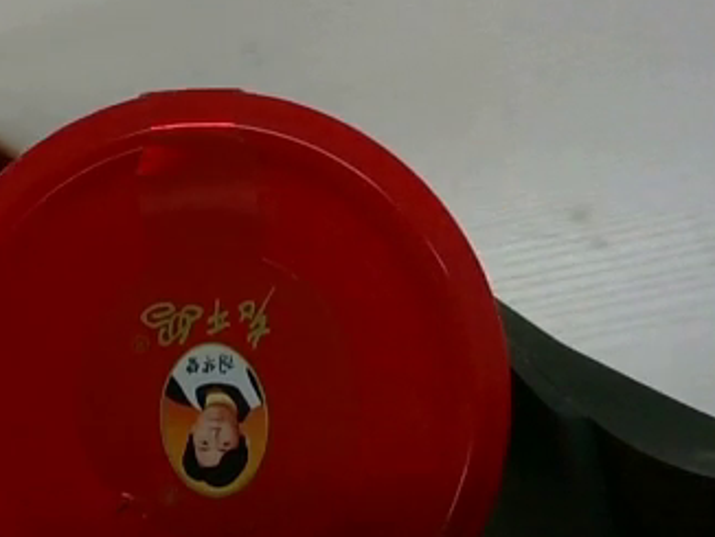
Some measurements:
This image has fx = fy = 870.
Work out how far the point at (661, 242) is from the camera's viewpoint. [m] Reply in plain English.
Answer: Seen from the camera, the point at (661, 242) lies at a depth of 0.333 m.
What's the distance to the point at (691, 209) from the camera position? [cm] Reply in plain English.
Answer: From where the picture was taken, the point at (691, 209) is about 33.5 cm away.
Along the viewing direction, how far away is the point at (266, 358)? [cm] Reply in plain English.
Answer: The point at (266, 358) has a depth from the camera of 8.9 cm.
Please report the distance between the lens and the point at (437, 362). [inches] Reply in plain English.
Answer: From where the picture was taken, the point at (437, 362) is about 3.6 in away.
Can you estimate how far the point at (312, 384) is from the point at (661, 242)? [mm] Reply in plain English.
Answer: Between the point at (661, 242) and the point at (312, 384), the distance is 271 mm.
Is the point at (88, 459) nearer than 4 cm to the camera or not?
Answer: no
